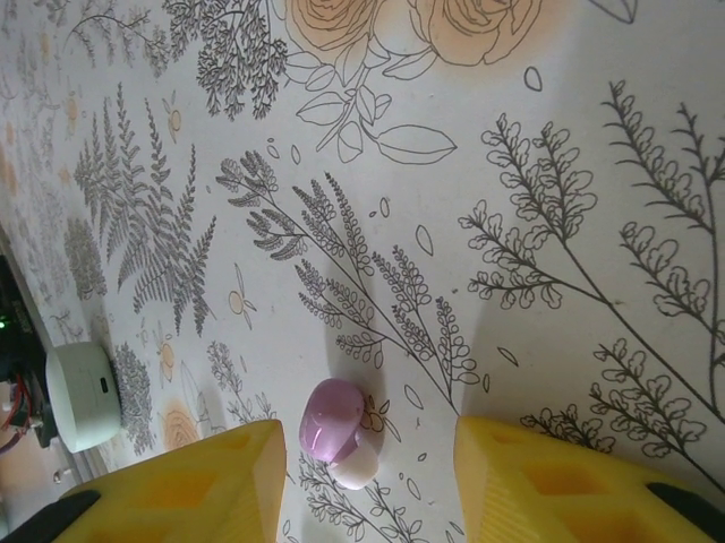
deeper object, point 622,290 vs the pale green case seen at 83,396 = the pale green case seen at 83,396
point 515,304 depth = 8.4 centimetres
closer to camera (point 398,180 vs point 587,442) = point 587,442
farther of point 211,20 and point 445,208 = point 211,20
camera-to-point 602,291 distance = 7.3 centimetres
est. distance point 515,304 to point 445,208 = 2.4 centimetres
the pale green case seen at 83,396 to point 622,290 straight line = 25.8 centimetres
